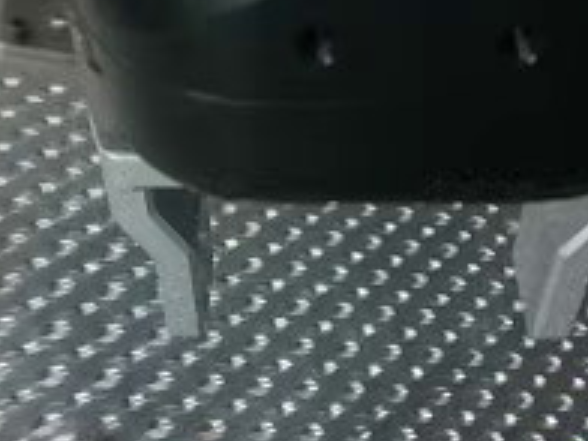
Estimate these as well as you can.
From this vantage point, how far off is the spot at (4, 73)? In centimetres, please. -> It's 42.9 centimetres away.
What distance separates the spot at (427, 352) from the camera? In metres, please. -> It's about 0.400 metres away.
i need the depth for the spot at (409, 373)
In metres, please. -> 0.390 metres.
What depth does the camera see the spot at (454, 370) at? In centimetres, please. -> The spot at (454, 370) sits about 39.5 centimetres away.
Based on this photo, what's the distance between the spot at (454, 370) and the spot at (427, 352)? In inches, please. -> roughly 0.6 inches
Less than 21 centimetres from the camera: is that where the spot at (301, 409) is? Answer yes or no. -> no
